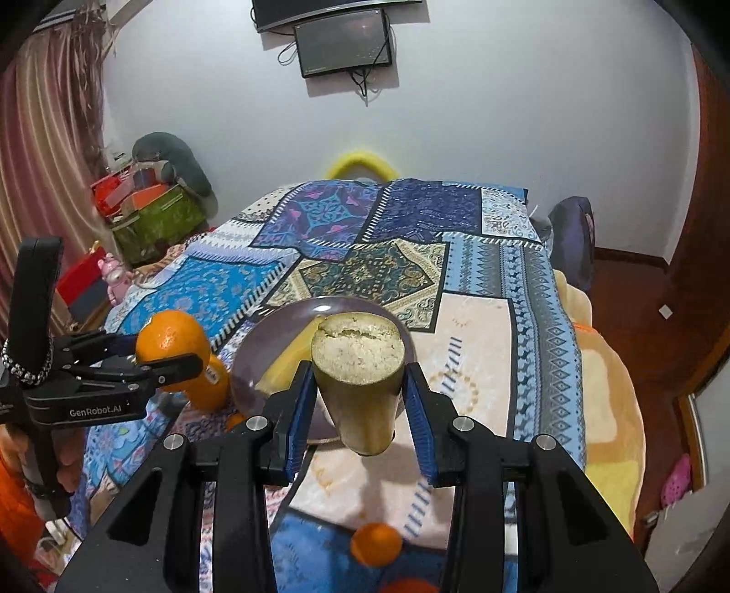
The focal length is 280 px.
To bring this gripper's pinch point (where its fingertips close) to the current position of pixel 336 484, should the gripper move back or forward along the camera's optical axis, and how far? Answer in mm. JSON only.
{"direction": "forward", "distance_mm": 70}

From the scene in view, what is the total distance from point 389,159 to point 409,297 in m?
1.06

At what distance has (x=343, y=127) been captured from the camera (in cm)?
111.9

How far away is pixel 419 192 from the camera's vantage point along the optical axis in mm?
541

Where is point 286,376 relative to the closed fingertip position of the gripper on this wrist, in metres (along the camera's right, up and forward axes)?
(-0.065, -0.030, 0.115)

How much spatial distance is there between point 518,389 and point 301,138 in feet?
4.46

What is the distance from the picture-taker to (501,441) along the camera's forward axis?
0.07 meters

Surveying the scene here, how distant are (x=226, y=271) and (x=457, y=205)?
440mm

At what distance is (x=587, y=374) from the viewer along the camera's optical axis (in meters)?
0.22

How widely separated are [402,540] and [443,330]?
0.22 metres

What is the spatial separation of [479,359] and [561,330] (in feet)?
0.37

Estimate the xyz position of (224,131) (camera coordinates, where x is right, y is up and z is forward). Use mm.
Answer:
(-704, 911, 1179)

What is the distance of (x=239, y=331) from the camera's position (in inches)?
13.73

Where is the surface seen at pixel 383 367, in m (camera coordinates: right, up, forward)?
(0.009, -0.023, 0.097)

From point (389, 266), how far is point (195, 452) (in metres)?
0.38

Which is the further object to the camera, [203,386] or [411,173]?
[411,173]

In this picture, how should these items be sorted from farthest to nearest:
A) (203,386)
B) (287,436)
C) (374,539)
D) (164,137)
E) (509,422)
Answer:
(164,137), (203,386), (509,422), (374,539), (287,436)

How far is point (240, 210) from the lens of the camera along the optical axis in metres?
1.50

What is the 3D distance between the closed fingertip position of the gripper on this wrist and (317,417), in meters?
0.14

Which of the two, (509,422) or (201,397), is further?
(201,397)

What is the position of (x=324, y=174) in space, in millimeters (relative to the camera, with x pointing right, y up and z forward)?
(-159, 634, 1294)

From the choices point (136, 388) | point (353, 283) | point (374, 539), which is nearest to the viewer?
point (136, 388)

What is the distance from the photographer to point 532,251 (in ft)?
1.26

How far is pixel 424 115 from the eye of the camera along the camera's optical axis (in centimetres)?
101.1

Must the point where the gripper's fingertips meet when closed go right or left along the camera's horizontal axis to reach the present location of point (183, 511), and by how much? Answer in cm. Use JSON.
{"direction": "left", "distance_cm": 4.3}

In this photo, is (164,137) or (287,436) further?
(164,137)

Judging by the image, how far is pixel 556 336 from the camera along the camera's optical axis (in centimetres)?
26.2
